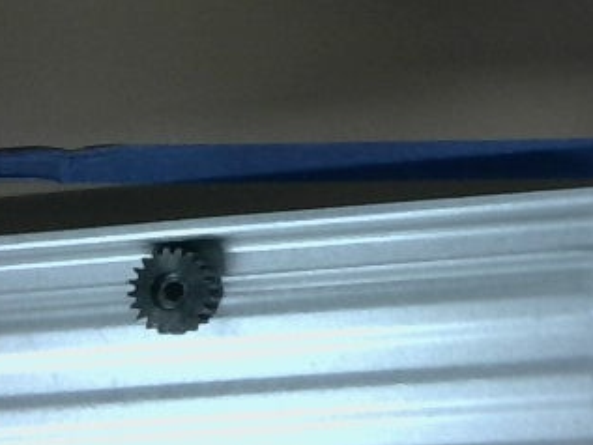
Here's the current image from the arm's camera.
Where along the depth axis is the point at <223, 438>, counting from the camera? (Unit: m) 0.23
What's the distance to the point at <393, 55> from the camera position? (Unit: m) 0.22
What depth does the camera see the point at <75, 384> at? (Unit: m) 0.23
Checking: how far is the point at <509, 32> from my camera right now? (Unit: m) 0.22
